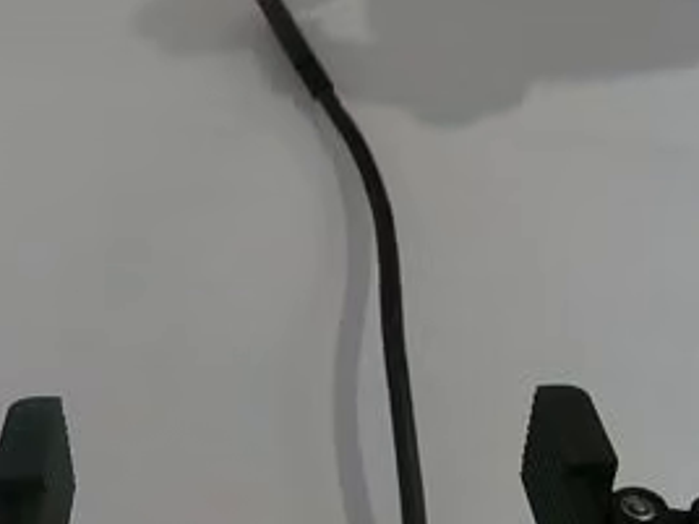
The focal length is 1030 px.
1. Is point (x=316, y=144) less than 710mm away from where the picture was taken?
Yes.
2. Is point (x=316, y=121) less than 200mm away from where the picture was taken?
No.
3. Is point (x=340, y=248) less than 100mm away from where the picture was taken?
No.
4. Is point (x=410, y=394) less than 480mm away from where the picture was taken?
Yes.
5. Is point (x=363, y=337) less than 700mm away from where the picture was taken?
Yes.
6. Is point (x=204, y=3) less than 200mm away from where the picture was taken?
No.
